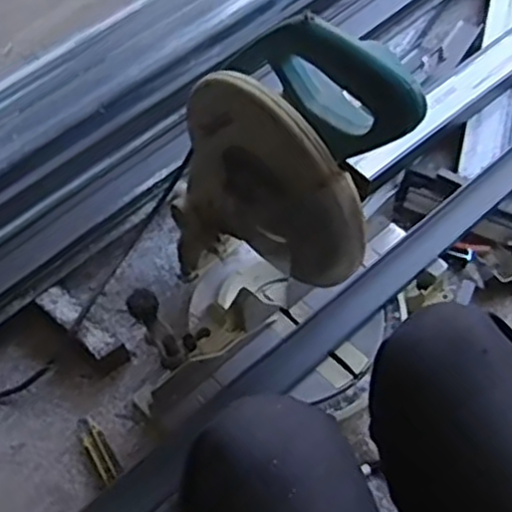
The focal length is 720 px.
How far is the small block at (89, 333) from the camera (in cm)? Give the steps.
Opposite edges: (47, 289), (119, 366)
True span ≈ 15.7 cm
Span in pixels = sqrt((119 - 47)^2 + (366 - 289)^2) = 105 px
Distance = focal length * true span / span in pixels = 720 * 15.7 / 105 = 107.7 cm
